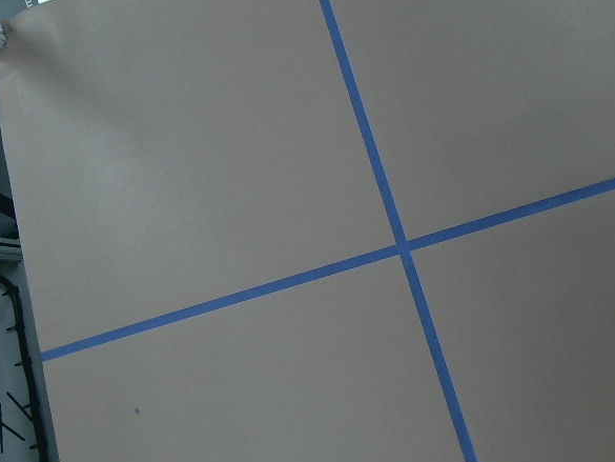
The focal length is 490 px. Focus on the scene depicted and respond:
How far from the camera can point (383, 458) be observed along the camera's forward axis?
43.7cm

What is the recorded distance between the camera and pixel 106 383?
0.502m

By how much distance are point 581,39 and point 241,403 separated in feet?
1.528

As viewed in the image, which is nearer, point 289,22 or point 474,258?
point 474,258

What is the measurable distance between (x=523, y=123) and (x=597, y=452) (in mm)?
288

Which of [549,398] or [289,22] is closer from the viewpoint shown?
[549,398]

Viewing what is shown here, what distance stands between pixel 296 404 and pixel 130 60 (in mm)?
407

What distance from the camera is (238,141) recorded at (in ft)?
1.655

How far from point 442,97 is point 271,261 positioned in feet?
0.747

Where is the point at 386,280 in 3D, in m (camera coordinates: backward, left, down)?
(-0.456, -0.074, 0.046)

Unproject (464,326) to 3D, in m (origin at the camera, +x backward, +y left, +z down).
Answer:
(-0.436, -0.140, 0.085)

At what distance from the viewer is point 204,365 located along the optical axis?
0.483m

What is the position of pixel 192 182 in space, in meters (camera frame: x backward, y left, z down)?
(-0.509, 0.119, -0.050)

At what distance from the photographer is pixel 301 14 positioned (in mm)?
506

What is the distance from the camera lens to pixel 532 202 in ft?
1.432

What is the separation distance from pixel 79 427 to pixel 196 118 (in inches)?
13.43

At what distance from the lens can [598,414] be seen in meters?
0.405

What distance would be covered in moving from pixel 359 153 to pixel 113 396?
13.72 inches

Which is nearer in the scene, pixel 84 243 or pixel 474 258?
pixel 474 258

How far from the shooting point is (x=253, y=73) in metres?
0.510

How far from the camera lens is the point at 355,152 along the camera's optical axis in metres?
0.476

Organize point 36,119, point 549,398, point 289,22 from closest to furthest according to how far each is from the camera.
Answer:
point 549,398 → point 289,22 → point 36,119

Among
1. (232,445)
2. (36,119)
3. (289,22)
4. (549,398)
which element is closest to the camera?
(549,398)
